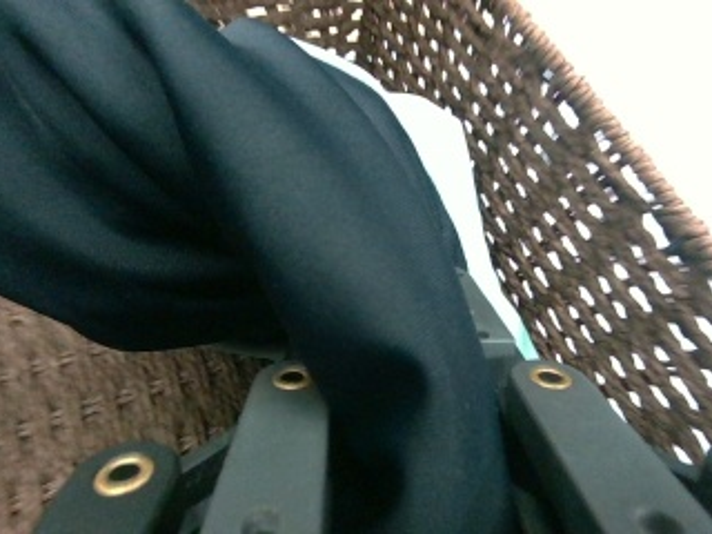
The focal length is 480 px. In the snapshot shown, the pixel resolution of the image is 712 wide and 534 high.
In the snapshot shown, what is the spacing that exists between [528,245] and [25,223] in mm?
165

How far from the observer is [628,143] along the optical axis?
0.130 meters

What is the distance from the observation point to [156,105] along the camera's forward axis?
7.4 centimetres

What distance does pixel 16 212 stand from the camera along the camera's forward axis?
78 millimetres

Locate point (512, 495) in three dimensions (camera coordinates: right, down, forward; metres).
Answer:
(0.023, 0.033, 0.069)

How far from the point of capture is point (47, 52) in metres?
0.071

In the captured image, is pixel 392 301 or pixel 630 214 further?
pixel 630 214

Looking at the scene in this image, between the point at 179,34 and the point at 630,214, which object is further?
the point at 630,214

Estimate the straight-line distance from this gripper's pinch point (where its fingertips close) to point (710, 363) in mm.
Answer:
89

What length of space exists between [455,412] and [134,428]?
0.168 metres

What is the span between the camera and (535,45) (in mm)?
151

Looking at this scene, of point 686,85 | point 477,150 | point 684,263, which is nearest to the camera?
point 684,263

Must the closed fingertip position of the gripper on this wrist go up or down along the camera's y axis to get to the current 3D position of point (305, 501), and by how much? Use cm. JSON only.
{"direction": "down", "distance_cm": 1.9}

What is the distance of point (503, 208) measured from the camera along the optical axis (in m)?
0.197

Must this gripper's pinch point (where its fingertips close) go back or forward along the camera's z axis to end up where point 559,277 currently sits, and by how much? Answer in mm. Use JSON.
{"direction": "forward", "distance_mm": 64}

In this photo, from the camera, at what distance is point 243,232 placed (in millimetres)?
69

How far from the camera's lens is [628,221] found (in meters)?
0.139

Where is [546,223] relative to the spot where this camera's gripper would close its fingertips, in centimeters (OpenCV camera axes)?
(6.0, -2.3, 6.2)

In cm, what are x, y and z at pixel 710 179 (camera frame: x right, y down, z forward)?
(22.5, -5.6, 30.5)

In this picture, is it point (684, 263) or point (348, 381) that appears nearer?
point (348, 381)

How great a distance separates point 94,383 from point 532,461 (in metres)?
0.188

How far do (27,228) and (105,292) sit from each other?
0.054 ft

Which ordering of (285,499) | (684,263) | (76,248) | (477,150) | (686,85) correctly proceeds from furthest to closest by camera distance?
(686,85) > (477,150) > (684,263) > (76,248) > (285,499)

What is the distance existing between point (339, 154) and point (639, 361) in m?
0.131

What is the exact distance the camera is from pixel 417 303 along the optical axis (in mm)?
68

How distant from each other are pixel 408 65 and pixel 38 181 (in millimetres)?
191

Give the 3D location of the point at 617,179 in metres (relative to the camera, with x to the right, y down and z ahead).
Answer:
(0.074, -0.025, 0.137)
